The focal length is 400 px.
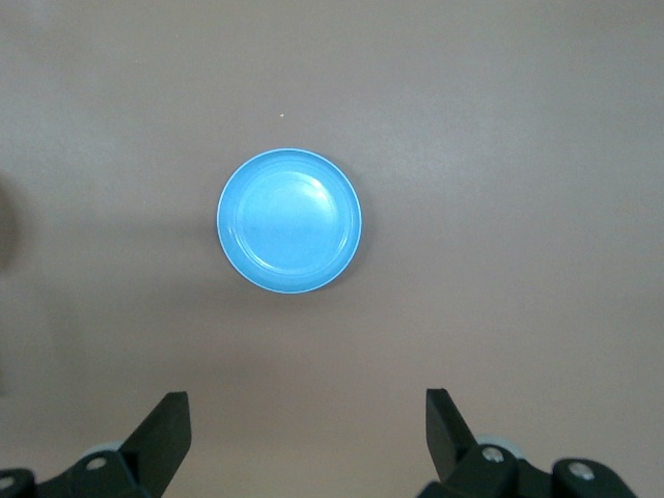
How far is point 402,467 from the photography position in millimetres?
620

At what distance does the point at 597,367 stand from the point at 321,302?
417mm

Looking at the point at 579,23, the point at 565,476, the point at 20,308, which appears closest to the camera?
the point at 565,476

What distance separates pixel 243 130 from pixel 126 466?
0.500m

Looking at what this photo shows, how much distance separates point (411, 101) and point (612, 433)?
0.575 m

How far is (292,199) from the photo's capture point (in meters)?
0.554

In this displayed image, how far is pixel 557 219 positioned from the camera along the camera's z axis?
1.813ft

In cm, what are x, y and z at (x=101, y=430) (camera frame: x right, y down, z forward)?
(-36.8, 28.3, 62.8)

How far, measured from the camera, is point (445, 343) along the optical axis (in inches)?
23.06

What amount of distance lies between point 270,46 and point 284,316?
0.374m

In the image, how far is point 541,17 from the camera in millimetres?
514

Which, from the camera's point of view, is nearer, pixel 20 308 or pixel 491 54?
pixel 491 54

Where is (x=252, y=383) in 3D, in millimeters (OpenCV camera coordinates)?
(-124, 201, 606)

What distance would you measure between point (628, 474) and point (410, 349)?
0.392 meters

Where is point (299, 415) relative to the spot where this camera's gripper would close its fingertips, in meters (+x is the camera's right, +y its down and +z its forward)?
(-0.043, 0.192, 0.448)

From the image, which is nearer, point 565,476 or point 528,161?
point 565,476

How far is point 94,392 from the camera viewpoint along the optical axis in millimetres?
618

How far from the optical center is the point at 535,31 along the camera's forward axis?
1.694ft

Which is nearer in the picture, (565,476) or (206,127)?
(565,476)

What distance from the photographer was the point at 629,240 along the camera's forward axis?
0.554 m

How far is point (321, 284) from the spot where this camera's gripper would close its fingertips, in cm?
39.3

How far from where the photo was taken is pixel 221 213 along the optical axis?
0.546 metres

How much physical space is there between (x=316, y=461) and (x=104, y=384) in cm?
35.1

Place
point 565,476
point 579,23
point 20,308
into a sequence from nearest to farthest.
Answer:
1. point 565,476
2. point 579,23
3. point 20,308

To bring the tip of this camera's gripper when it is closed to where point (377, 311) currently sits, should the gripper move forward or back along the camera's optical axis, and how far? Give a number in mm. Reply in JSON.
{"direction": "forward", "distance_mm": 418}

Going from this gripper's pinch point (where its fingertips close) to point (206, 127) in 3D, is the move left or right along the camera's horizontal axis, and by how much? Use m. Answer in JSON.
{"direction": "left", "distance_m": 0.164}

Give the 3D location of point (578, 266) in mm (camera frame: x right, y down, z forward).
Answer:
(344, 22, 562)
